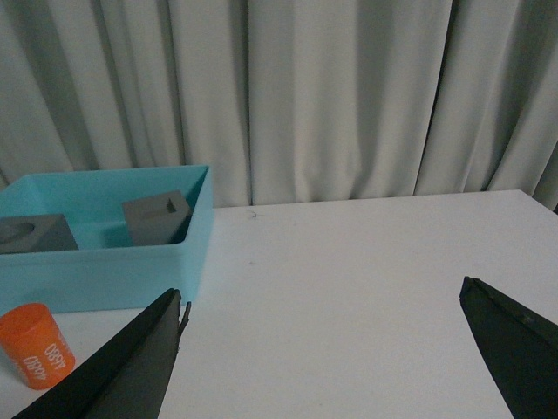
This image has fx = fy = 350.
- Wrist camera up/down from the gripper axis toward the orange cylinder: down
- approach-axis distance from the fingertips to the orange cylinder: 6 inches
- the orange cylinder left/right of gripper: left
